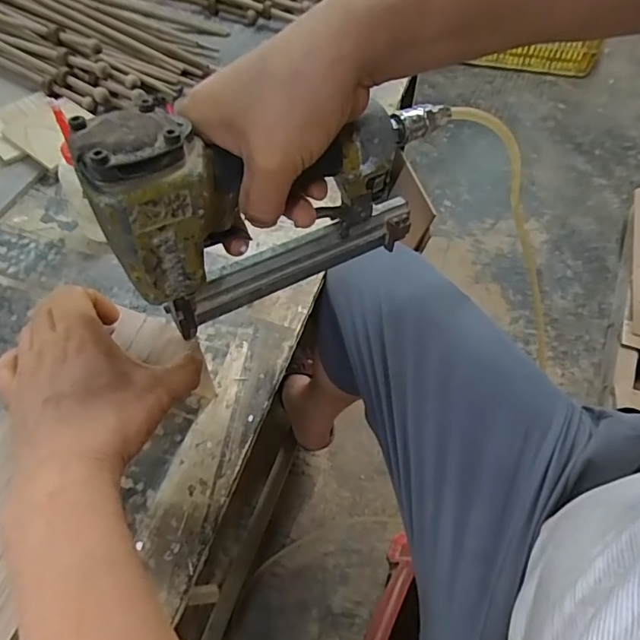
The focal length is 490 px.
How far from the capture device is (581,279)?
1.322 m

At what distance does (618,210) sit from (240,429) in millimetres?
1473

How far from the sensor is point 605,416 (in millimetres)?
432

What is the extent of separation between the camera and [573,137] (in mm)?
1629

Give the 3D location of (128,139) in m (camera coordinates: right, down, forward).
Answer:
(-0.093, -0.087, 0.235)

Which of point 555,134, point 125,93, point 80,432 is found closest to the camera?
point 80,432

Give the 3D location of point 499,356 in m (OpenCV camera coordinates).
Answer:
(0.178, 0.037, 0.482)

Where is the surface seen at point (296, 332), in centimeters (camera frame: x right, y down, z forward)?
(-2.5, 1.3, 49.9)

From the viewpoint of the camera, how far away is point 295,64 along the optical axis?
9.45 inches

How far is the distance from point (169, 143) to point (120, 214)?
4.3 centimetres

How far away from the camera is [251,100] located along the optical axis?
0.824ft

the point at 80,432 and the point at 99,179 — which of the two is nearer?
the point at 99,179

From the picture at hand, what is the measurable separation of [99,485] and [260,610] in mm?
776

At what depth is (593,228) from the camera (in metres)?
1.425

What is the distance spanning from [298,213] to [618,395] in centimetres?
101.1

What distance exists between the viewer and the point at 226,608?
794mm

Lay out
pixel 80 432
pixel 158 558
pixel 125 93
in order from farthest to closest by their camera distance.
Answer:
pixel 125 93 → pixel 158 558 → pixel 80 432

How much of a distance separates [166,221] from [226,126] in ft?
0.203

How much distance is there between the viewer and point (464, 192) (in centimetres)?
146.8

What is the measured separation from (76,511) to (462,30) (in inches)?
12.52

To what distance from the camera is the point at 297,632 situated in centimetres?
88.8

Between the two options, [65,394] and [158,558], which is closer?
[65,394]

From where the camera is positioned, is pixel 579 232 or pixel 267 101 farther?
pixel 579 232
